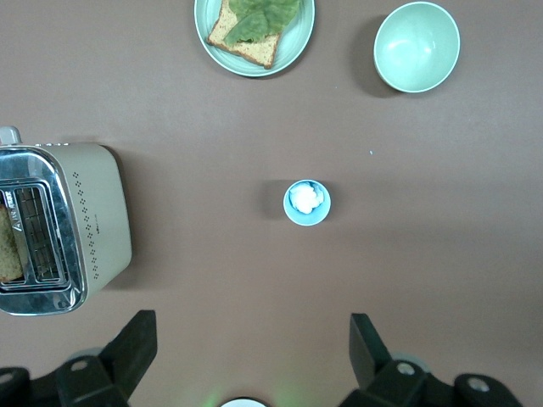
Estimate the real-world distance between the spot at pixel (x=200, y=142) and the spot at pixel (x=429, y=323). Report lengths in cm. 58.4
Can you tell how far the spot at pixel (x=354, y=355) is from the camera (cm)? 14.2
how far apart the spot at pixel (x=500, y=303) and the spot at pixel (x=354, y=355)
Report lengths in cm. 68.4
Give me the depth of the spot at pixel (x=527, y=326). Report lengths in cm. 67.1
